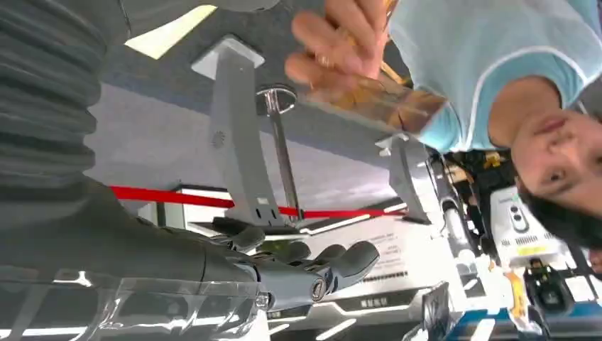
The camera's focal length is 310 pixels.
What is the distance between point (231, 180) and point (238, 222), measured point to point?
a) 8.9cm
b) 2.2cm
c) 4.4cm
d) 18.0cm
d
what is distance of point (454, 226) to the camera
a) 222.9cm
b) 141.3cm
b
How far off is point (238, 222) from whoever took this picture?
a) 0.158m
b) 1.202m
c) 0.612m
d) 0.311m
b
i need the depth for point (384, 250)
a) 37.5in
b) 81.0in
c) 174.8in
c
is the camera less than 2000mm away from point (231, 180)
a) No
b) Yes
b
